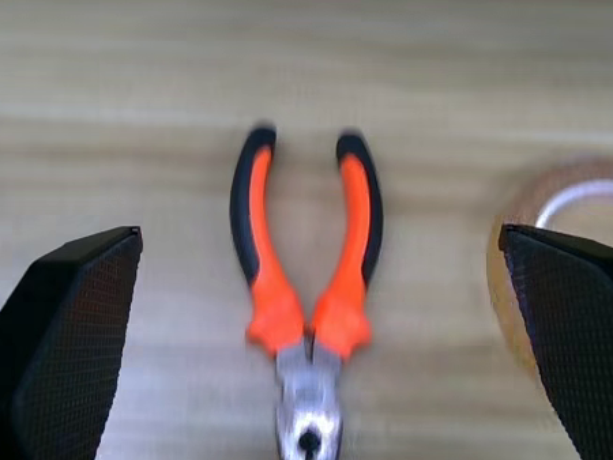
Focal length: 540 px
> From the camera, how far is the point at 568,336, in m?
0.09
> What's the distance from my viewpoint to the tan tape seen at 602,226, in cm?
24
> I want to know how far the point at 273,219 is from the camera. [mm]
228
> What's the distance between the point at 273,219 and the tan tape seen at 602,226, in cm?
14
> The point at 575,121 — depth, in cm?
26
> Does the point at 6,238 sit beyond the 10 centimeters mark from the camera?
yep
